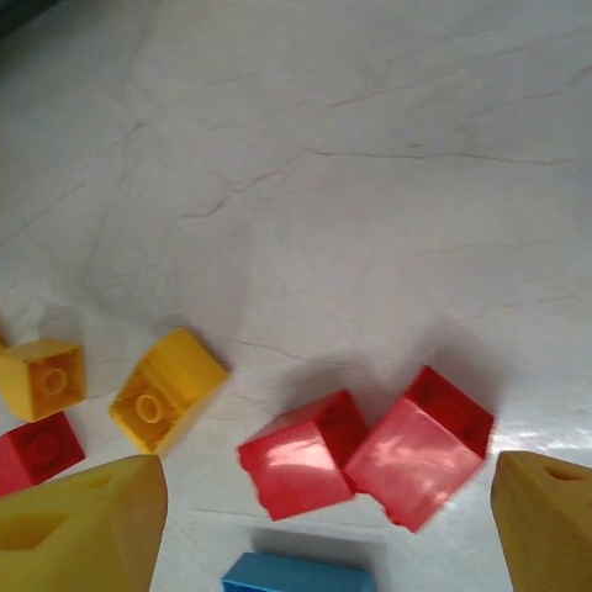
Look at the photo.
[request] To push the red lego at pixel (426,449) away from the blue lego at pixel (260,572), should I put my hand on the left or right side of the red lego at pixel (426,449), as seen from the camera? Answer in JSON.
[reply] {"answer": "left"}
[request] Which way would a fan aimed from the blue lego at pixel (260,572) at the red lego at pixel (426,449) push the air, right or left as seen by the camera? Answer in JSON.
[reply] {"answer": "right"}
